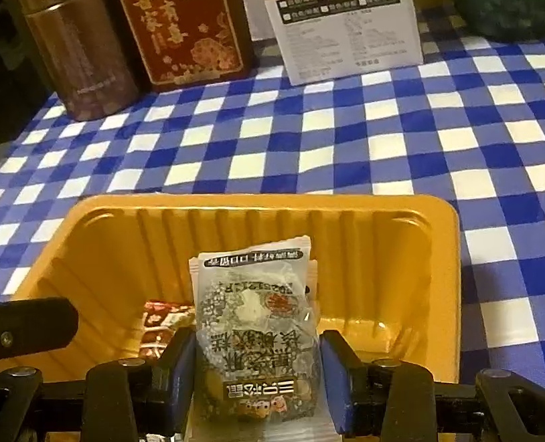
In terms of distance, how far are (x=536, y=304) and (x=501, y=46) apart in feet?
1.028

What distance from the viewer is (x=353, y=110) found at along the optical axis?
0.418 meters

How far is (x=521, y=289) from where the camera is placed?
24.7cm

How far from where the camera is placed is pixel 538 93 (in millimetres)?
375

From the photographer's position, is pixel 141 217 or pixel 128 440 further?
pixel 141 217

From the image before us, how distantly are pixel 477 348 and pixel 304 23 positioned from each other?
1.079ft

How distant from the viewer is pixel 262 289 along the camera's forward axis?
0.149 meters

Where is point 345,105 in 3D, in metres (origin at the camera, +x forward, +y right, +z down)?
(0.426, 0.064, -0.100)

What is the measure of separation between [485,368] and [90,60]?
0.468 meters

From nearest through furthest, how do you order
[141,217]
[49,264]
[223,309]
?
[223,309], [49,264], [141,217]

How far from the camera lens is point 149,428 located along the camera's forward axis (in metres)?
0.092

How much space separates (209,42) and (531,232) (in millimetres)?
362

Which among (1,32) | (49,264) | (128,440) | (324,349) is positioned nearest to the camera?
(128,440)

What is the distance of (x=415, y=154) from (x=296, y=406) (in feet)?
0.867

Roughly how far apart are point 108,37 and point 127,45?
0.087ft

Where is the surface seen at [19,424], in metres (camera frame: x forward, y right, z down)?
(0.067, -0.040, 0.032)

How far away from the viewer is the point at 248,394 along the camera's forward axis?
0.131m

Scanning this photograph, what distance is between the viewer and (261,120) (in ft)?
1.447

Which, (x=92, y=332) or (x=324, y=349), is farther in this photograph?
(x=92, y=332)

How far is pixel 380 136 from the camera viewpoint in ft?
1.255

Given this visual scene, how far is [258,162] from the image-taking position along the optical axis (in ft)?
1.298

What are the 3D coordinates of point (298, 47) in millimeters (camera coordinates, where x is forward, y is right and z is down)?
(456, 25, -164)
